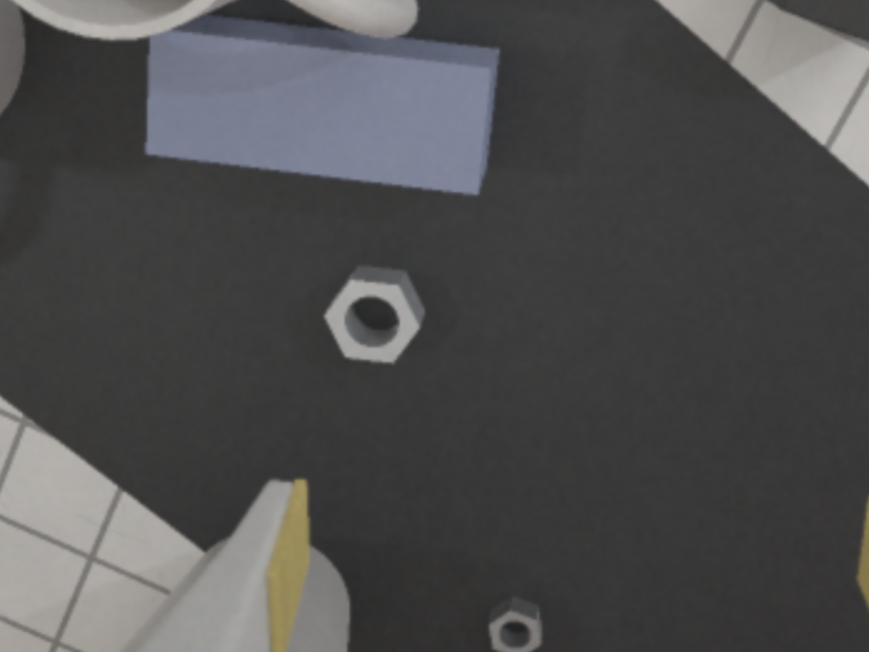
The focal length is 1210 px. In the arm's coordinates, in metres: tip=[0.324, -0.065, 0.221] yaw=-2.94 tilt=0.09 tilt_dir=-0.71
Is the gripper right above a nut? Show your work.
Nut: at (368, 338)
Spot straight below the gripper: (584, 123)
Error right in the image: about -0.064 m
Error up in the image: about -0.070 m
Image right, in the arm's axes = (cos(yaw), sin(yaw)) = (cos(-2.94), sin(-2.94)) = (-0.980, -0.200)
Image up, in the arm's axes = (-sin(yaw), cos(yaw)) = (0.200, -0.980)
Move = error right * image right + error up * image up = -0.064 * (-0.980, -0.200) + (-0.070) * (0.200, -0.980) = (0.049, 0.081) m
Target = tip + move = (0.324, -0.065) + (0.049, 0.081) = (0.373, 0.016) m
Length of the move = sqrt(0.049^2 + 0.081^2) = 0.095 m
Lined up (within 0.02 m)? 0.095 >= 0.02, so no
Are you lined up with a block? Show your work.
Block: at (323, 103)
Spot straight below the gripper: (584, 123)
Error right in the image: about -0.072 m
Error up in the image: about 0.011 m
Image right, in the arm's axes = (cos(yaw), sin(yaw)) = (cos(-2.94), sin(-2.94)) = (-0.980, -0.200)
Image up, in the arm's axes = (-sin(yaw), cos(yaw)) = (0.200, -0.980)
Move = error right * image right + error up * image up = -0.072 * (-0.980, -0.200) + 0.011 * (0.200, -0.980) = (0.073, 0.004) m
Target = tip + move = (0.324, -0.065) + (0.073, 0.004) = (0.397, -0.061) m
Length of the move = sqrt(0.073^2 + 0.004^2) = 0.073 m
Lined up (within 0.02 m)? 0.073 >= 0.02, so no
